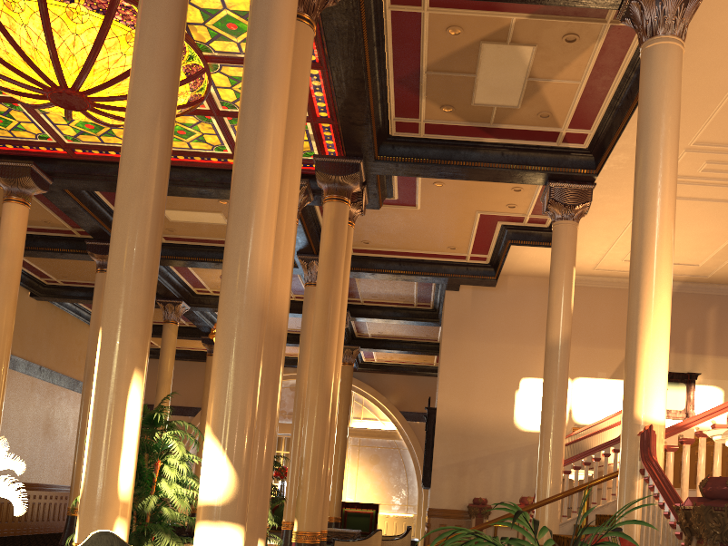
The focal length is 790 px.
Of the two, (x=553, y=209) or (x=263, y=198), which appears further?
(x=553, y=209)

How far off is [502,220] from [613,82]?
14.7 feet

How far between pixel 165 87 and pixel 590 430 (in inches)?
383

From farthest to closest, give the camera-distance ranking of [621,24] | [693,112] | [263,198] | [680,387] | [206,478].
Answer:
[680,387]
[693,112]
[621,24]
[263,198]
[206,478]

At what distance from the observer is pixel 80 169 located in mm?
12724

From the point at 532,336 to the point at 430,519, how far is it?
14.2 ft

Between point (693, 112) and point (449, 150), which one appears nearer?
point (693, 112)

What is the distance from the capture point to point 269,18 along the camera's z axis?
6.31 m

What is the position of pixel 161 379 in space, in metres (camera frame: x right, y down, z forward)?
(-4.78, 2.54, 18.98)

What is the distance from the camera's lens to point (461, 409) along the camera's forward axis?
52.5 feet

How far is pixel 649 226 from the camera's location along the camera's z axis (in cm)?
657

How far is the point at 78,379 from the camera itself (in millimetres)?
23101

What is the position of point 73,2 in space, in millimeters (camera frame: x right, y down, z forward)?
(-2829, -2543, 8535)

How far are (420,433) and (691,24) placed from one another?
20.2 m

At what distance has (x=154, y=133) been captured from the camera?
613 centimetres

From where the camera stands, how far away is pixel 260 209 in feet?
19.4

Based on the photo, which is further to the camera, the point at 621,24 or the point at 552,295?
the point at 552,295

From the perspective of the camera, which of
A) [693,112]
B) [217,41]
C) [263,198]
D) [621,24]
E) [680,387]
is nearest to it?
[263,198]

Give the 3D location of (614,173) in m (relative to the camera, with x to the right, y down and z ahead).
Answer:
(3.61, -1.42, 11.74)

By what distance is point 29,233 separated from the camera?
16404 millimetres

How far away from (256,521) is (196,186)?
7.45 m

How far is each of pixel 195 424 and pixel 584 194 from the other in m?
19.4

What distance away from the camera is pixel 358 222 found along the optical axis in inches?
562
